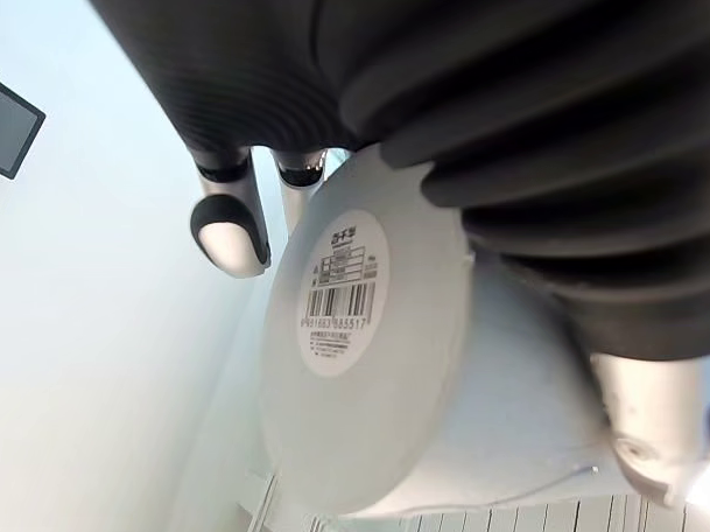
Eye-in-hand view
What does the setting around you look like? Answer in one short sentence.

It looks like a bright indoor space with pale, plain walls.

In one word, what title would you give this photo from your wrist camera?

Grasp

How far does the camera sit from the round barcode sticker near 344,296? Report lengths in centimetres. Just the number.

9.0

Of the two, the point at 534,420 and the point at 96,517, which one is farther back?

point at 96,517

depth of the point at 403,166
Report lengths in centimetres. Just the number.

7.0

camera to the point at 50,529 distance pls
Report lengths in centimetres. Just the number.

94.6

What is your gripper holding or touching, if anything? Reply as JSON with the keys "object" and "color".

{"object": "rounded container-like item with a flat circular end", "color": "white"}

